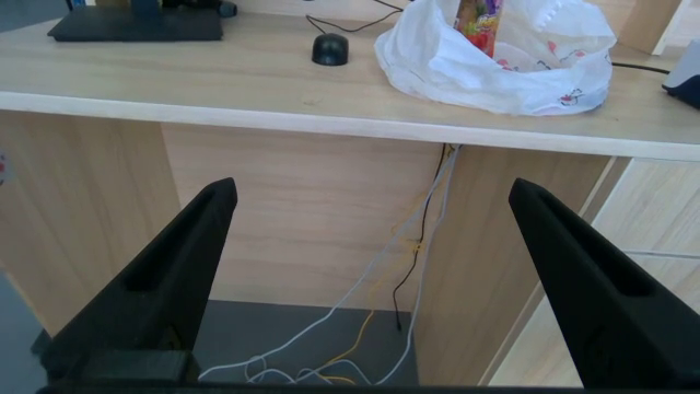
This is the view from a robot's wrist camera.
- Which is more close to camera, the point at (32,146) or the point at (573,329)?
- The point at (573,329).
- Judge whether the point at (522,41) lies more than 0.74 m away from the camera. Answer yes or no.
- No.
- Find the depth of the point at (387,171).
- About 0.909 m.
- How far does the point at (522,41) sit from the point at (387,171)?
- About 0.443 m.
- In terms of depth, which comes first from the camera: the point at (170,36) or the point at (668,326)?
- The point at (668,326).
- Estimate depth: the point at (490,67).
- About 0.317 m.
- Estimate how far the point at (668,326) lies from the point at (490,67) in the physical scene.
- About 0.293 m.
